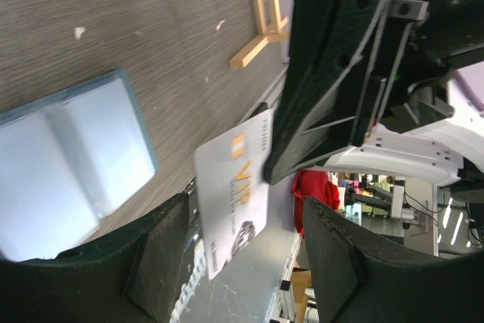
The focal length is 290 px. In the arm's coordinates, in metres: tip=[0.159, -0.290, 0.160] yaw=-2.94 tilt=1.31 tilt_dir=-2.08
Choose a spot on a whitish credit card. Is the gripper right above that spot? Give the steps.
Whitish credit card: pixel (232, 188)
Spot straight below the gripper: (236, 197)
Offset right in the image: about -0.006 m
Offset up in the image: about 0.006 m
Image right, in the arm's axes = (cos(yaw), sin(yaw)) = (cos(-2.94), sin(-2.94)) = (-0.980, -0.200)
Image up, in the arm's axes = (-sin(yaw), cos(yaw)) = (0.200, -0.980)
Move = offset right * image right + offset up * image up = -0.006 * (-0.980, -0.200) + 0.006 * (0.200, -0.980) = (0.007, -0.005) m
Goal = tip + move = (0.159, -0.290) + (0.007, -0.005) = (0.166, -0.295) m
Distance to move = sqrt(0.007^2 + (-0.005)^2) = 0.009 m
Lined up (within 0.02 m)? 0.009 < 0.02, so yes
